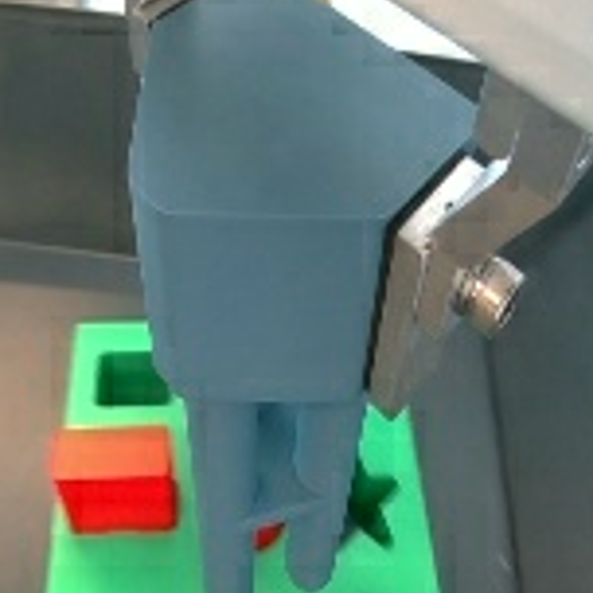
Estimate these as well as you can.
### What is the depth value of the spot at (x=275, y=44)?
0.134 m.

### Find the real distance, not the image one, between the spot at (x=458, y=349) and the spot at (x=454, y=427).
0.060 m.

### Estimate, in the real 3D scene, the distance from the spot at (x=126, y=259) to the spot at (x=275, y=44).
0.423 m.

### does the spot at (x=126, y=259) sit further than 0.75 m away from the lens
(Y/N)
N.

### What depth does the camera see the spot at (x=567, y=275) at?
0.491 m.

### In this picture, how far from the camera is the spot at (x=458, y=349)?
0.517 m.

